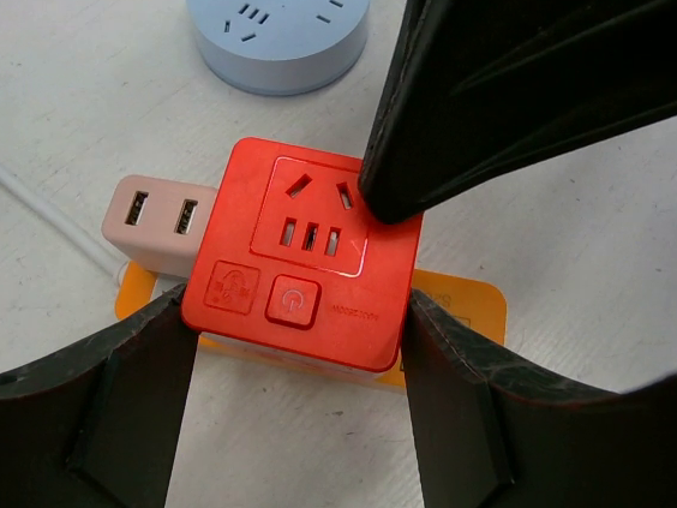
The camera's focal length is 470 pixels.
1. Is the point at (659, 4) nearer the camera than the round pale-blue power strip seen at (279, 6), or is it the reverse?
point at (659, 4)
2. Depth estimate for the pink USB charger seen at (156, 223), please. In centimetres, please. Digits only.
15.3
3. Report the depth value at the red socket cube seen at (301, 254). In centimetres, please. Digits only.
12.8
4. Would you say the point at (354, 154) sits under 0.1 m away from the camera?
no
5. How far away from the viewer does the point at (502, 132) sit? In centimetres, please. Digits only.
10.6
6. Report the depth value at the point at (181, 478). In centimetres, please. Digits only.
19.8
